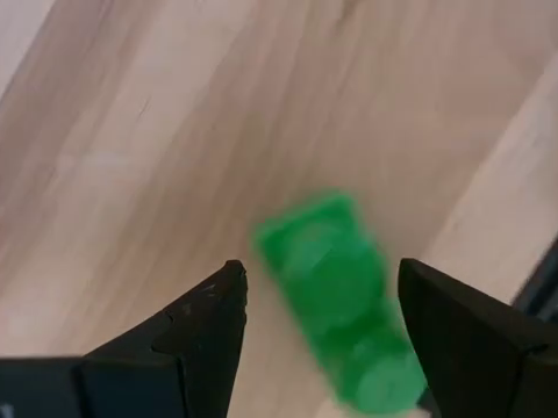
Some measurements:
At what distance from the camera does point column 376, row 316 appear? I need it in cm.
11.7 centimetres
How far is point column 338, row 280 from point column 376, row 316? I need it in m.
0.017 metres
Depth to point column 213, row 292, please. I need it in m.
0.080 metres
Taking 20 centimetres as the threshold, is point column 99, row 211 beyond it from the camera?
no
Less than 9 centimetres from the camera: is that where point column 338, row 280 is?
no
